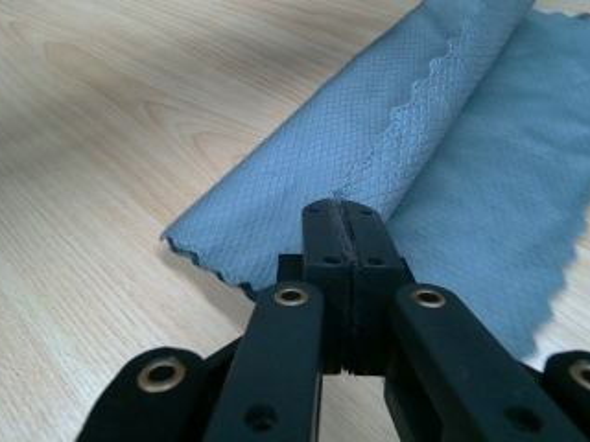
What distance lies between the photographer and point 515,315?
13.0 centimetres

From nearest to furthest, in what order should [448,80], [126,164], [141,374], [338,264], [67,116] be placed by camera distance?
[141,374], [338,264], [448,80], [126,164], [67,116]

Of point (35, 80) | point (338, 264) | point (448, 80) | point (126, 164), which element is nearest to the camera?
point (338, 264)

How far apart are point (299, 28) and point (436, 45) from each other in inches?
4.14

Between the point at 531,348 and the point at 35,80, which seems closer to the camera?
the point at 531,348

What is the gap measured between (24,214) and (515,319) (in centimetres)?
20.8

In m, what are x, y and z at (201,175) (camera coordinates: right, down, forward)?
(-0.043, -0.021, 0.188)

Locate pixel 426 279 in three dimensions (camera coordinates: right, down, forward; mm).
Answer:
(44, 19, 133)

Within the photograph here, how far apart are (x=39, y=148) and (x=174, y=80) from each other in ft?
0.271

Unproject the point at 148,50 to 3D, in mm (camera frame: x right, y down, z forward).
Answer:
(-97, -113, 266)

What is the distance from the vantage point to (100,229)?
0.576 feet

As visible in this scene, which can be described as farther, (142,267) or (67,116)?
(67,116)

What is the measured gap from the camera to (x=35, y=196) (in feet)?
0.634

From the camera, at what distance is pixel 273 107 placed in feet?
0.698

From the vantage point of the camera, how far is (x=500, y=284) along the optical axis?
137mm

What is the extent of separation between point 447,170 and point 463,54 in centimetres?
5.8

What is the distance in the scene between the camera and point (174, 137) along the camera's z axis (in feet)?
0.681

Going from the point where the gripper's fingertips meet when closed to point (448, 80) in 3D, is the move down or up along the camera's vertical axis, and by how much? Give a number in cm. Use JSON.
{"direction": "up", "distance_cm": 6.9}

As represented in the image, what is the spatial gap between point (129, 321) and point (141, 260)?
26 mm

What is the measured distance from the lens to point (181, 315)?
0.145 meters

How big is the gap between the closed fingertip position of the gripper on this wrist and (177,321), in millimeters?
69

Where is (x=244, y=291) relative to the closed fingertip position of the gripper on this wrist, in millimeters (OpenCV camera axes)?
(-29, 18, 28)

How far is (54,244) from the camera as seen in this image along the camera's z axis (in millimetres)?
174

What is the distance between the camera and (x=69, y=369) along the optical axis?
13.9 cm

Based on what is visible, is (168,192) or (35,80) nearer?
(168,192)

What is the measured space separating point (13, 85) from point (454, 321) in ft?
0.989

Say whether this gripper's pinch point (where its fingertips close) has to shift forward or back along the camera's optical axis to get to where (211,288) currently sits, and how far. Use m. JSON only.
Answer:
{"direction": "forward", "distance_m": 0.037}
